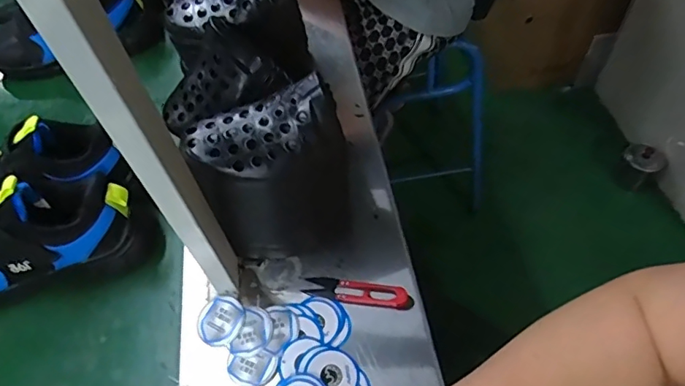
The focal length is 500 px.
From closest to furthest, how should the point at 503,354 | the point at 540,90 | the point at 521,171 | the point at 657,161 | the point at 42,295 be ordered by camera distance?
1. the point at 503,354
2. the point at 42,295
3. the point at 657,161
4. the point at 521,171
5. the point at 540,90

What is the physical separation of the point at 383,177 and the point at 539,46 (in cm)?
131.3

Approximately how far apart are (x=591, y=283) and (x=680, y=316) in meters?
1.362

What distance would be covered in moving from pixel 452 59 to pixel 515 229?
0.699 meters

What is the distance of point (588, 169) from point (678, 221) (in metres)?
0.260

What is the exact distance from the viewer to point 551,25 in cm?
159.4

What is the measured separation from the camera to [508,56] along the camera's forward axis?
67.33 inches

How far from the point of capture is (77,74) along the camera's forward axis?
10.71 inches

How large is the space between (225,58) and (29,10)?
236mm

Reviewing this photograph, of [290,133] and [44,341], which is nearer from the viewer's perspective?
[290,133]

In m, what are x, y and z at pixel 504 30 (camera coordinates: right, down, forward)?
(0.534, -0.534, 1.647)

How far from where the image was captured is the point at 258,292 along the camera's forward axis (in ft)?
1.672

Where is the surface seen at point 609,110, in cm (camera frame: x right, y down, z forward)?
(93.0, -28.9, 174.8)

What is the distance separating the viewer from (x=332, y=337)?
1.550ft

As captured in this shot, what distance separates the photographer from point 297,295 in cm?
50.3

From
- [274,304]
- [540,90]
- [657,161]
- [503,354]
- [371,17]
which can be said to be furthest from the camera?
[540,90]

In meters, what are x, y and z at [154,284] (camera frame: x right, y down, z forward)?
(-0.206, 0.100, 0.550)

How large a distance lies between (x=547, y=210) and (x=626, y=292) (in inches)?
50.47

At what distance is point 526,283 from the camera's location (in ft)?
5.247

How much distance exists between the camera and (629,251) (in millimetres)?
1456

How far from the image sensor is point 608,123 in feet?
5.518

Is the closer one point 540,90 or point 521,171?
point 521,171

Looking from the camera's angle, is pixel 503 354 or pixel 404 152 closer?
pixel 503 354
